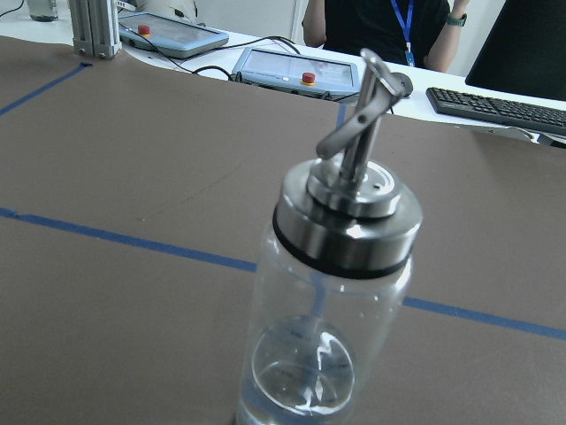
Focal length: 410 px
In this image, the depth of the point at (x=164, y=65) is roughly 97.1 cm.
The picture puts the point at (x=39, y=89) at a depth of 54.5 cm.
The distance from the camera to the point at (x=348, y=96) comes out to 91.9 cm.
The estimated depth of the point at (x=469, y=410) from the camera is 26.7 cm.
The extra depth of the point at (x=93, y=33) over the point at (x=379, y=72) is 50.8 cm.
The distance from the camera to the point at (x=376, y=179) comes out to 14.3 cm.
